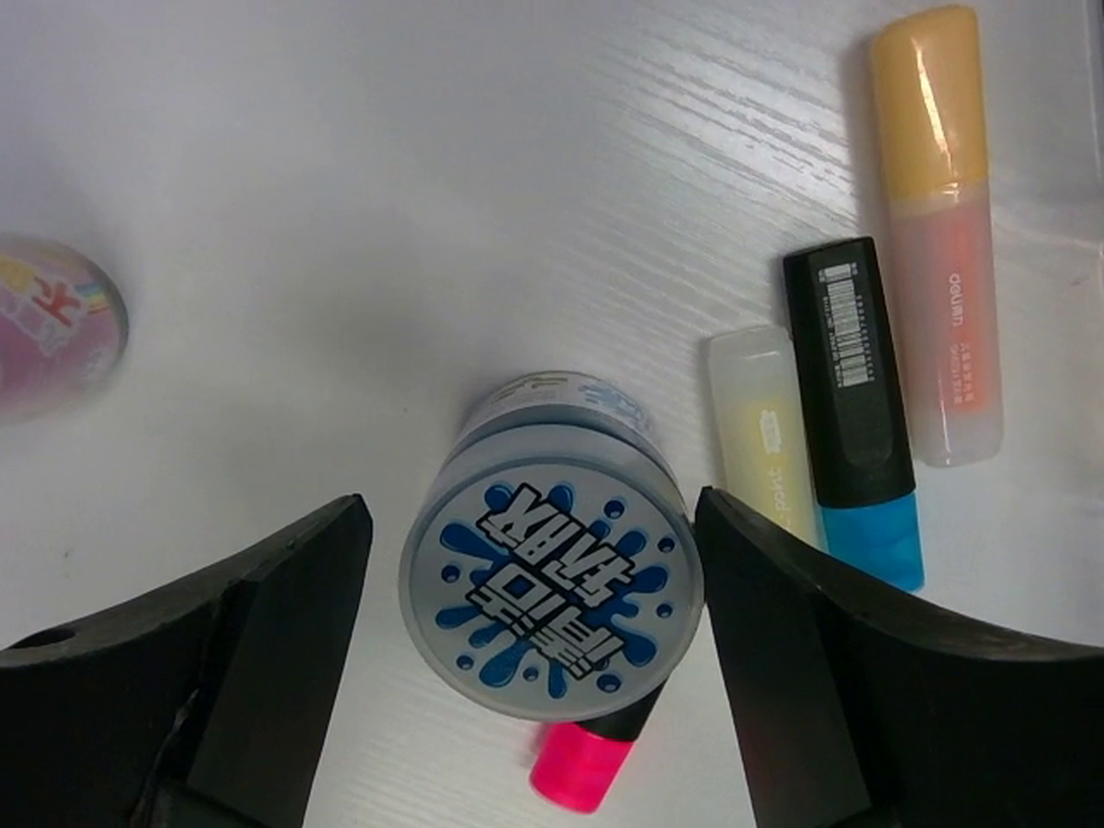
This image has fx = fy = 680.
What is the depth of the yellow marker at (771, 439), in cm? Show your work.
True size: about 2.3 cm
Endpoints: (721, 446), (805, 435)
Size in pixels = sqrt((805 - 721)^2 + (446 - 435)^2) = 85 px
Depth = focal length * true size / size in pixels = 680 * 2.3 / 85 = 18.4 cm
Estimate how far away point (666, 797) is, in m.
0.24
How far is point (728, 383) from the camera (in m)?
0.19
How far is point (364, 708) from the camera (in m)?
0.23
